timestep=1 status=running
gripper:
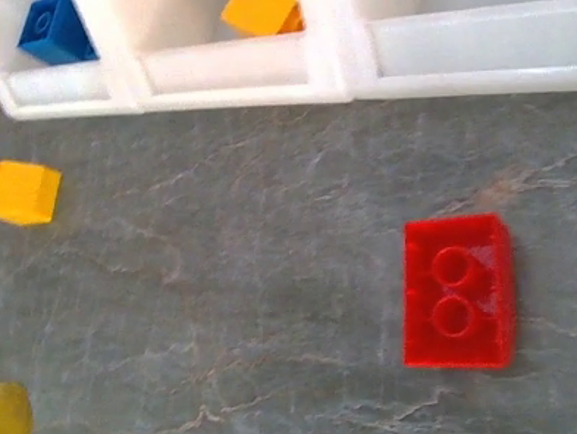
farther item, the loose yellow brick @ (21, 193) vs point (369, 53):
The loose yellow brick @ (21, 193)
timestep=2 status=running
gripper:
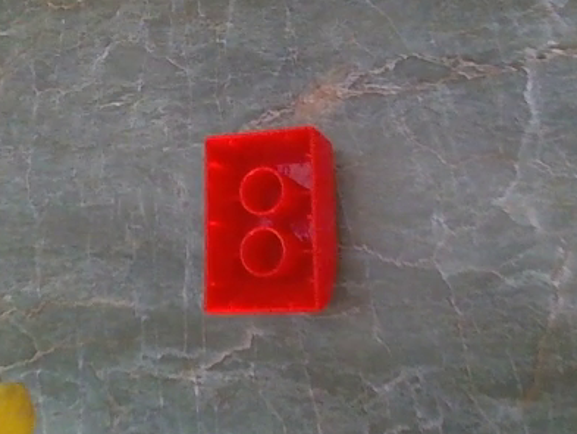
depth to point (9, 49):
21.7 centimetres
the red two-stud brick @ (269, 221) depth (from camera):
15.6 centimetres
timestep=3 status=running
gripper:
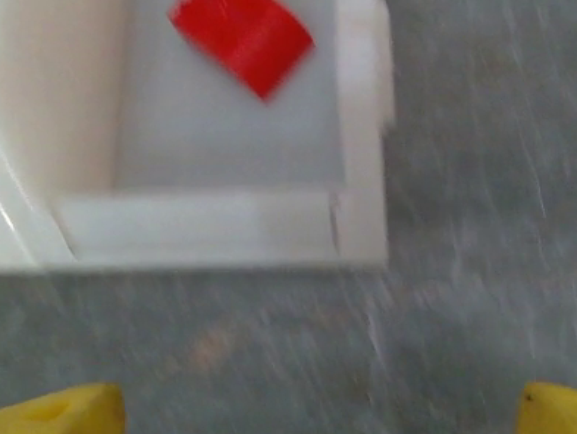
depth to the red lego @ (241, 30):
21.7 centimetres
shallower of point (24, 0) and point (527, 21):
Point (24, 0)
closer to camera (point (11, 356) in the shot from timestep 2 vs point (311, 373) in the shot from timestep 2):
Point (311, 373) in the shot from timestep 2
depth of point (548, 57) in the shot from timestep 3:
21.0 centimetres
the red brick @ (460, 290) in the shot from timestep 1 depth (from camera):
18.3 centimetres
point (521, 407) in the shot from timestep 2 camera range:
14.6 centimetres
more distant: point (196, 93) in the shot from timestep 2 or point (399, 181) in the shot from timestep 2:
Point (196, 93) in the shot from timestep 2
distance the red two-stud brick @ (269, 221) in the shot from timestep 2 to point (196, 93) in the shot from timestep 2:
5.8 centimetres
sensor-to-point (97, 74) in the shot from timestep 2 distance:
20.2 centimetres
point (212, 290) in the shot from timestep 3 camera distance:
22.1 centimetres
